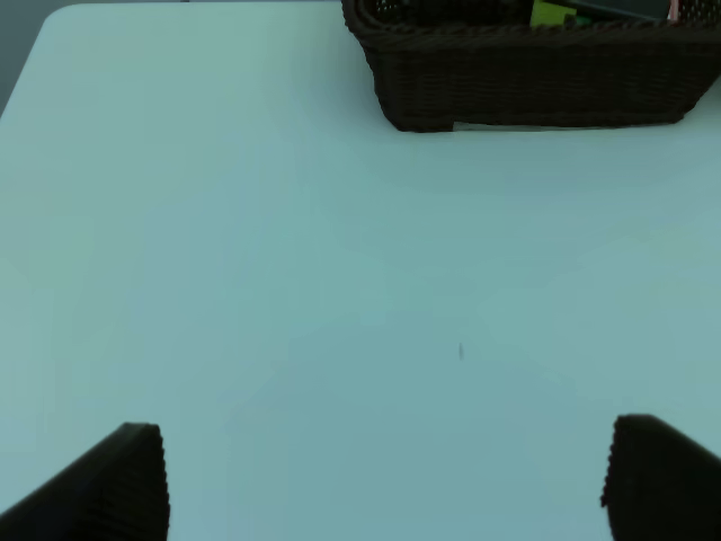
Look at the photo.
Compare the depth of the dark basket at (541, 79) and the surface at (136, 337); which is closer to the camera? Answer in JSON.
{"estimate": "surface at (136, 337)"}
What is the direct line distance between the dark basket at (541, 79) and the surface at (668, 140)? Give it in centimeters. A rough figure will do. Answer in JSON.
{"estimate_cm": 13}
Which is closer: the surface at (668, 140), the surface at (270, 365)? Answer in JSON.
{"estimate": "surface at (270, 365)"}
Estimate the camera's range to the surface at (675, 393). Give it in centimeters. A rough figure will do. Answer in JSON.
{"estimate_cm": 42}
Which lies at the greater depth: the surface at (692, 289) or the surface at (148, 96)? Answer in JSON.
{"estimate": "surface at (148, 96)"}
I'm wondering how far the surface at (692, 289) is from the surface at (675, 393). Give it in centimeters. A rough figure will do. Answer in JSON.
{"estimate_cm": 8}
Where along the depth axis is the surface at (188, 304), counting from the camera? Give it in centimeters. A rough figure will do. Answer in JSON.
{"estimate_cm": 44}
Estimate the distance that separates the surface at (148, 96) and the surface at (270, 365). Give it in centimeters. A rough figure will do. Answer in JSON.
{"estimate_cm": 28}
